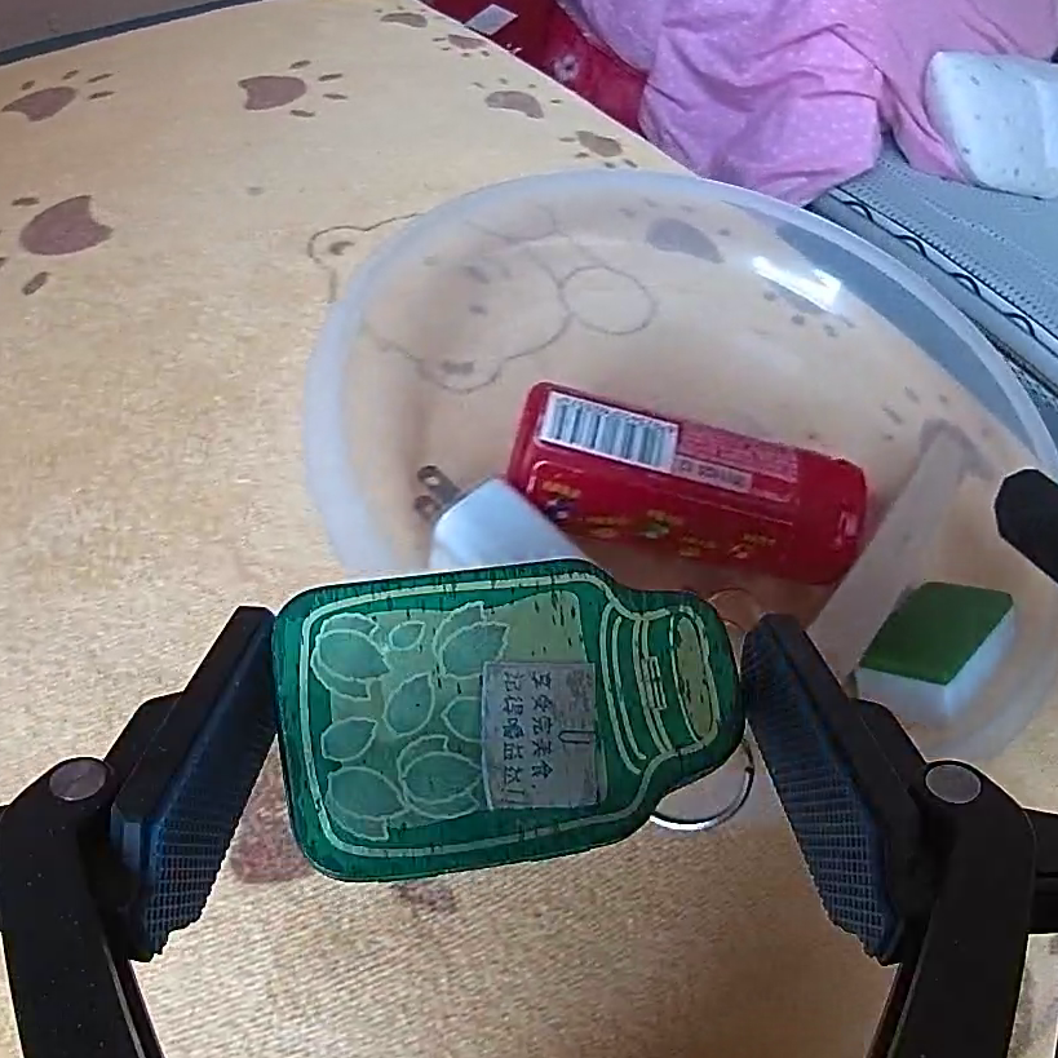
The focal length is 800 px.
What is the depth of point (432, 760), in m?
0.092
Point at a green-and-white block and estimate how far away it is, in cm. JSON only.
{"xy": [938, 645], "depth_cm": 16.5}
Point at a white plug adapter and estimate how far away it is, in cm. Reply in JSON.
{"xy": [491, 531], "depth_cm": 17.1}
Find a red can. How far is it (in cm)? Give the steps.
Pixel: (693, 485)
Edge pixels: (672, 557), (706, 424)
Span in the image = √((706 − 672)² + (557 − 424)²) = 137 px
True span ≈ 3.3 cm
Distance from the camera = focal length × true span ÷ span in the image = 800 × 3.3 ÷ 137 = 19.3 cm
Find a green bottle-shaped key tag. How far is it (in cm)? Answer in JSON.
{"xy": [497, 716], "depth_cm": 9.6}
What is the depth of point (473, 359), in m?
0.251
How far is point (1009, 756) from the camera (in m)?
0.172
